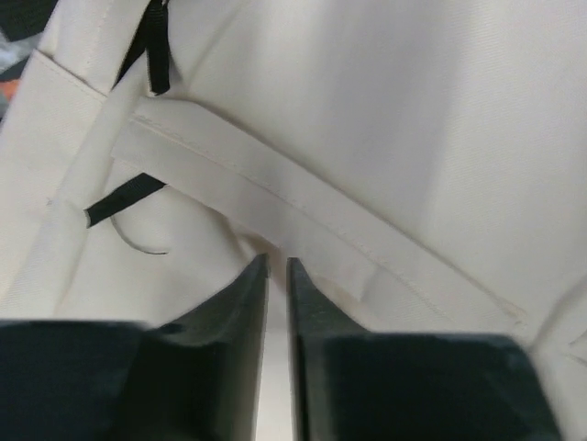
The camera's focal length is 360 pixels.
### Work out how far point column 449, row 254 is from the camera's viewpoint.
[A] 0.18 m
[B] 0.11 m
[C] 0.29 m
A

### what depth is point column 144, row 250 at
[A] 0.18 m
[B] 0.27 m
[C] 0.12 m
A

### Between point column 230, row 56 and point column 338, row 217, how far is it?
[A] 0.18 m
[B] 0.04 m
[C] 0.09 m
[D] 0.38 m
C

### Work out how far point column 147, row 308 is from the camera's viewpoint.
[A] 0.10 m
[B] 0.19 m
B

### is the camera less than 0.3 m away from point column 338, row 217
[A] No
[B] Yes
B

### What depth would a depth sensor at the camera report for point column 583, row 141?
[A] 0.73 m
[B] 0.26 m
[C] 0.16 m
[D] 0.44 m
C

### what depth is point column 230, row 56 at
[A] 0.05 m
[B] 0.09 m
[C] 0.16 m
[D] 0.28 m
C

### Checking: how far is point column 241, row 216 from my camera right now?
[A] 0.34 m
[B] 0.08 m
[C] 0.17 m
C

